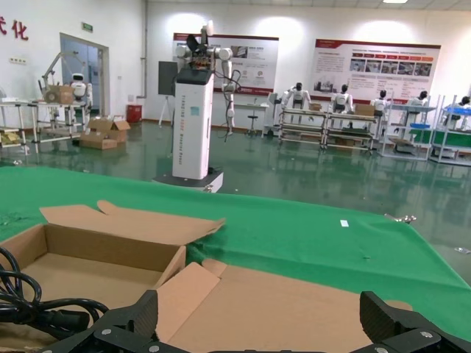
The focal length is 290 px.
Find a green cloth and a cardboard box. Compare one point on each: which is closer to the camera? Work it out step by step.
Green cloth: at (288, 238), depth ≈ 60.9 cm
Cardboard box: at (362, 109), depth ≈ 560.3 cm
Comparison: 60.9 < 560.3
Answer: green cloth
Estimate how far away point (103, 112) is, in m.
6.156
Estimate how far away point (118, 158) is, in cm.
417.2
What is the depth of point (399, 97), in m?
5.877
